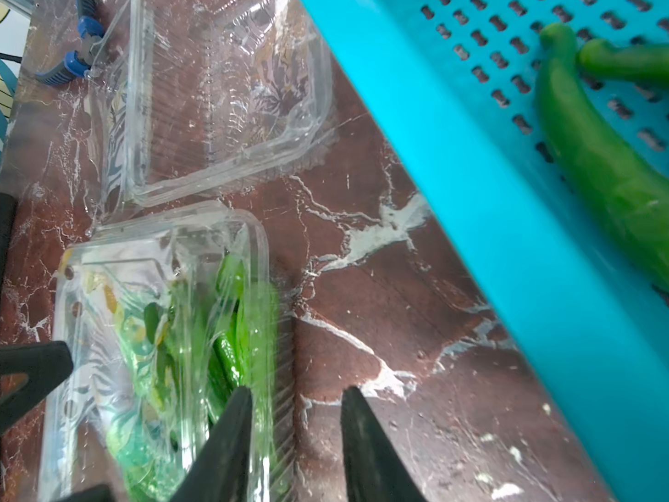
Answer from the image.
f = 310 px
which object is closer to the fingertips, the container at x=223, y=66 or the teal basket at x=428, y=24? just the name please. Answer in JSON.
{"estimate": "teal basket"}
Take the pepper at x=593, y=164 as the reference point: in the frame, is the container at x=223, y=66 up or down from it? Answer in JSON.
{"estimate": "up"}
When the teal basket at x=428, y=24 is moved to the pepper at x=593, y=164, does it go right or left in the photo? Answer in JSON.
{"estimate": "right"}
The teal basket at x=428, y=24 is where the pepper at x=593, y=164 needs to go. Does it have to move closer to the camera or farther from the camera? Answer in JSON.
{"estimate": "farther"}
